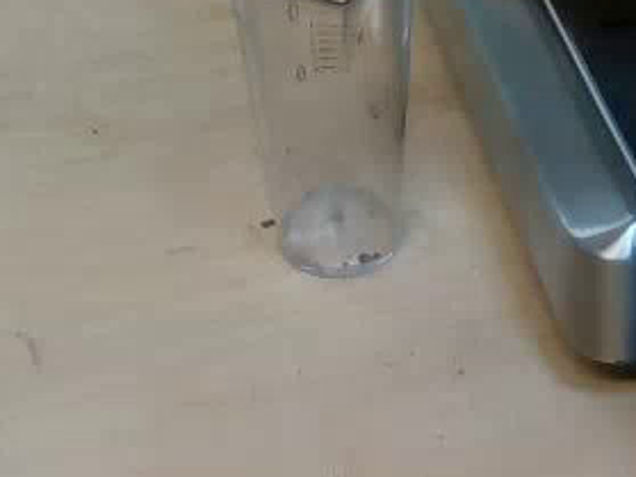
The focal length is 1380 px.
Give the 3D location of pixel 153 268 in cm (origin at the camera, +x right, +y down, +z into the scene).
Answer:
(-5.2, 0.9, 44.1)

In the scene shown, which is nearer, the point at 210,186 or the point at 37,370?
the point at 37,370

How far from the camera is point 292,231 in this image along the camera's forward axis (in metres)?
0.426

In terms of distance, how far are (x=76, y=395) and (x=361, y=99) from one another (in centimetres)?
12.1

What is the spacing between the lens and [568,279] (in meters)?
0.381

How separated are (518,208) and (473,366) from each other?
51mm

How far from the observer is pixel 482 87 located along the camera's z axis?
438 mm

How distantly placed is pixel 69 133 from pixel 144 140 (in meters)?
0.027

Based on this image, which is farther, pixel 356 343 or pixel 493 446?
pixel 356 343

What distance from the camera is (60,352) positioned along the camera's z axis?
0.419 meters

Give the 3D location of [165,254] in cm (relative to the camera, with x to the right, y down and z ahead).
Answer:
(-4.9, 0.5, 44.4)

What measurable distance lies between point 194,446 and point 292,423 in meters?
0.028

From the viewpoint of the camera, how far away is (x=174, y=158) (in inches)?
18.70

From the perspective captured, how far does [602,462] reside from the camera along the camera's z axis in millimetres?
379

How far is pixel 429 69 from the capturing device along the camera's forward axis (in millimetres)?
501

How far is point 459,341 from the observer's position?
412 mm

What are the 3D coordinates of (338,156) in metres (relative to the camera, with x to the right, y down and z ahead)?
(0.006, -0.024, 0.397)

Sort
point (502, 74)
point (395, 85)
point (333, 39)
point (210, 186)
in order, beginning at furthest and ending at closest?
point (210, 186) > point (502, 74) > point (395, 85) > point (333, 39)

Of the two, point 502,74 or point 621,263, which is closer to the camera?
point 621,263

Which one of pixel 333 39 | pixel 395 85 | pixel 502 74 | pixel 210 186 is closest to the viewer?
pixel 333 39

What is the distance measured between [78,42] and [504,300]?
200 millimetres

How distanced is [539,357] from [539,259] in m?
0.030

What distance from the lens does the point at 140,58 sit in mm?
514
